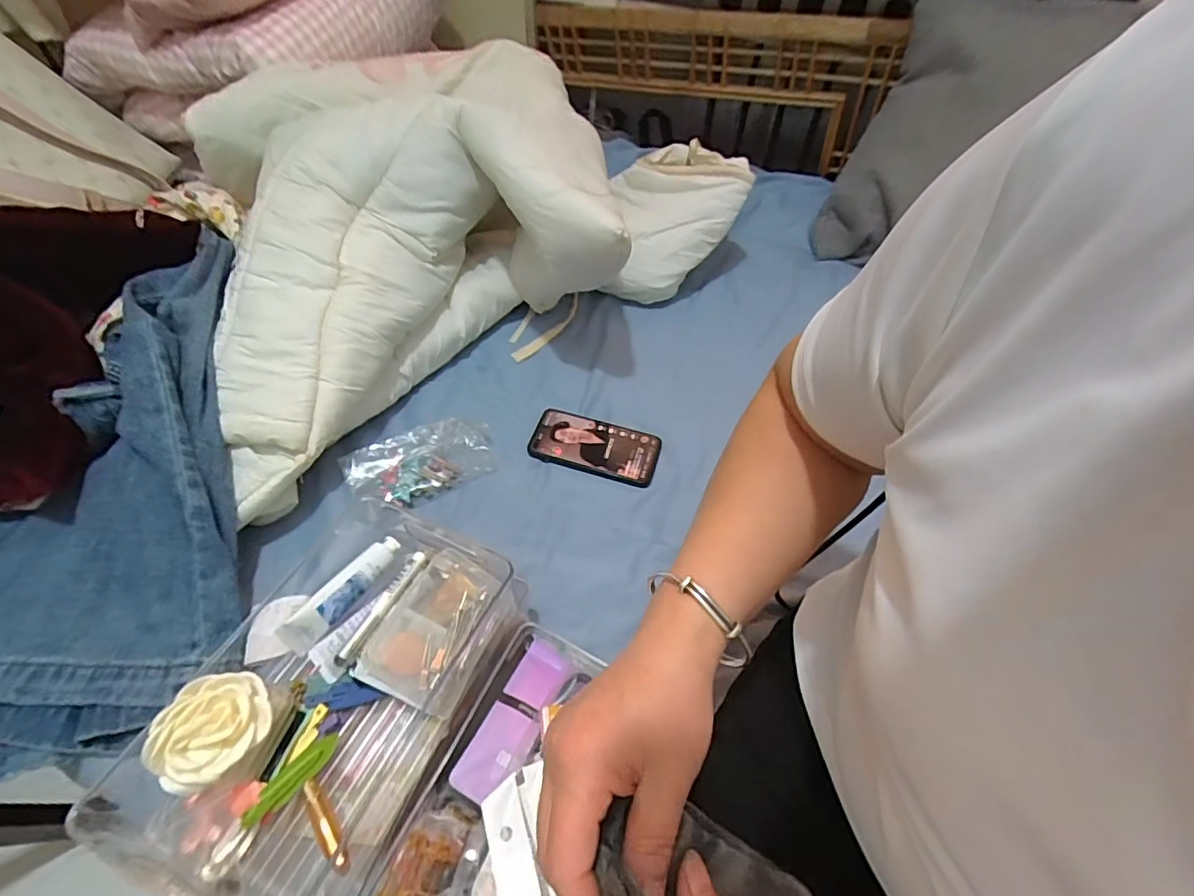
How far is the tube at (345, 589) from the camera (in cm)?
44.8
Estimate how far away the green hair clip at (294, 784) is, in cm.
37.4
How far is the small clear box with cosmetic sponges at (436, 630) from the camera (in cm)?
44.1
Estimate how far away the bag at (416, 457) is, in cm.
61.3
